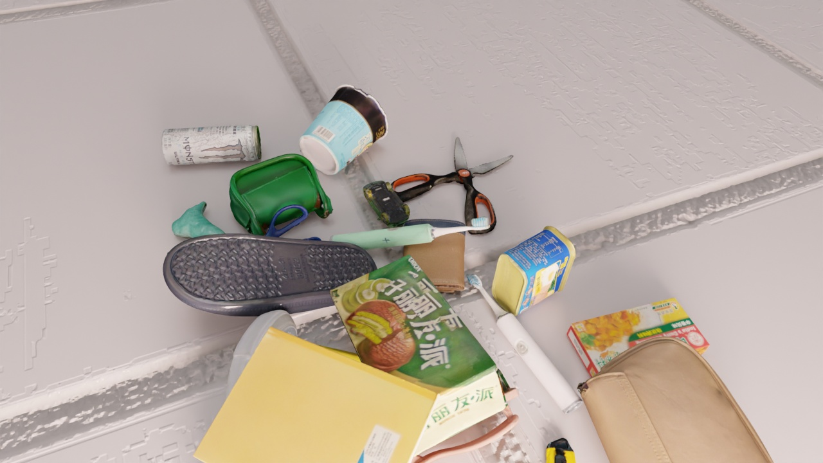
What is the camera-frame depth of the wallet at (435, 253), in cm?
82.4
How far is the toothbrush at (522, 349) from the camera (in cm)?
74.0
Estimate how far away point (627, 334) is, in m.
0.73
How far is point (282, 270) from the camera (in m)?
0.71
